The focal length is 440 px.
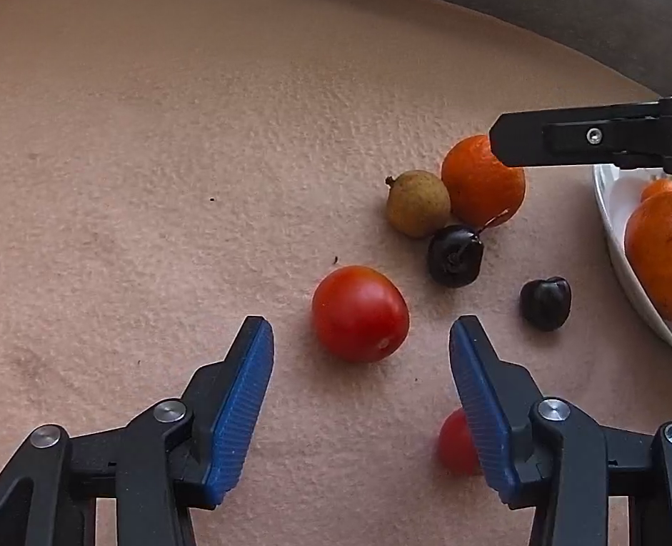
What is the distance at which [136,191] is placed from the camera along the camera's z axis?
15.1cm

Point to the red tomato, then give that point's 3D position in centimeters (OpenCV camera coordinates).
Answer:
(360,314), at (0.7, 1.3, 13.3)

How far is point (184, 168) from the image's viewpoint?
162 millimetres

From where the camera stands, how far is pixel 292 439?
0.128 meters

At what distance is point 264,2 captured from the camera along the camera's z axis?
0.224 m

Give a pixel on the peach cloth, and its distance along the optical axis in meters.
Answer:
(85, 168), 0.147 meters

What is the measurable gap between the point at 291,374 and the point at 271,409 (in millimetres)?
14

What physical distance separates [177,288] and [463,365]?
0.093 metres

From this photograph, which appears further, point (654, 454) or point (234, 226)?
point (234, 226)

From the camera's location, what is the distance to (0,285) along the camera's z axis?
0.117 m

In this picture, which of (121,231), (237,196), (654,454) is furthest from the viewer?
(237,196)

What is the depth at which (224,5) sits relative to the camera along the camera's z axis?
0.701ft

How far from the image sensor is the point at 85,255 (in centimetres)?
13.3

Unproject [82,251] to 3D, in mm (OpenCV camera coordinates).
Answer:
(-88, -5, 133)

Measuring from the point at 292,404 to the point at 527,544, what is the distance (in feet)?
0.334

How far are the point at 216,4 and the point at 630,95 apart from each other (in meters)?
0.382

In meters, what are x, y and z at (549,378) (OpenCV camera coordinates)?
(0.089, 0.047, 0.166)

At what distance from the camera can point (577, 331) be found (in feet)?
0.601

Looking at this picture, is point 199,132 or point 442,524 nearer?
point 442,524
